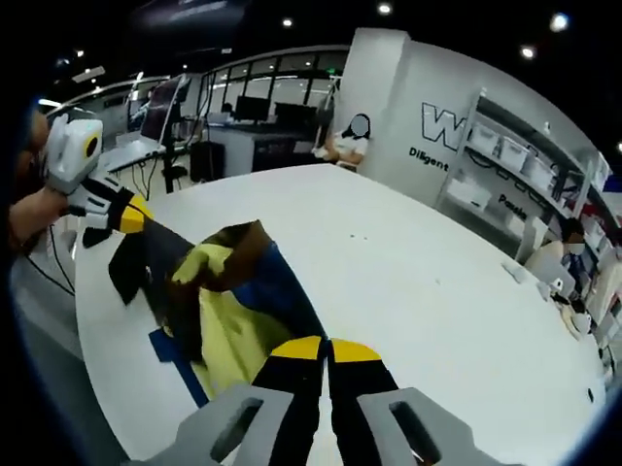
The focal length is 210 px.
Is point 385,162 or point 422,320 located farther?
point 385,162

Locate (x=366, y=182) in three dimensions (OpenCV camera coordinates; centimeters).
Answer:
(21.7, -30.1, 96.3)

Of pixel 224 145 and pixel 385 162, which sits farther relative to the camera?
pixel 385 162

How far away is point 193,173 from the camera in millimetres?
2214

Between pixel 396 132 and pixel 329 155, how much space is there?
1007mm

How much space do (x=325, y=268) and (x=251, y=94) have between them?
489.0 cm

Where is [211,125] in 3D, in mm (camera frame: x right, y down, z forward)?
(-1470, -1556, 2096)

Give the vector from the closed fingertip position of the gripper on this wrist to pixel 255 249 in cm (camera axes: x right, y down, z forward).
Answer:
(-5.7, -5.1, 0.8)

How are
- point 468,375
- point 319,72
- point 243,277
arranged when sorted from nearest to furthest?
point 243,277 < point 468,375 < point 319,72

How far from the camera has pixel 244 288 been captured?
0.465 feet

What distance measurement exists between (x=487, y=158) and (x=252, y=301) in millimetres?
2705

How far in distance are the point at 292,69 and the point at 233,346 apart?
4.387 m

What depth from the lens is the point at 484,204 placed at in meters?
1.634

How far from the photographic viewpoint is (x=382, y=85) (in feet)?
5.862

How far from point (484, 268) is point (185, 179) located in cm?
321.9

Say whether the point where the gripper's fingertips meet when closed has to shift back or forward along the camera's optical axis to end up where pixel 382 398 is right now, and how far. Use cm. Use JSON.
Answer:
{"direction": "back", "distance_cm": 7.7}

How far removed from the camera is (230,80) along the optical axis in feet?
11.771

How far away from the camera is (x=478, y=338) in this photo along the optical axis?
0.941ft

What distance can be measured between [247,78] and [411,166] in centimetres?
418.8

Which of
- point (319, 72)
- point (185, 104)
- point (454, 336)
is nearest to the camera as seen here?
point (454, 336)

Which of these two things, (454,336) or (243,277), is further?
(454,336)

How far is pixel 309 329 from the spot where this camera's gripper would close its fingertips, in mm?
20

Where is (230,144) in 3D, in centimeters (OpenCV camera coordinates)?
(-105.5, -114.1, 199.6)

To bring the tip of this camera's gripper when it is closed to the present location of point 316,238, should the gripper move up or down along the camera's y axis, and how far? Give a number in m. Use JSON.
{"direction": "up", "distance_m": 0.066}

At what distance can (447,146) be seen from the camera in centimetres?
191.9

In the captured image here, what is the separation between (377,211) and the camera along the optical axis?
2.173ft

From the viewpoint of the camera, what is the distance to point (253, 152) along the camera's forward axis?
1891mm
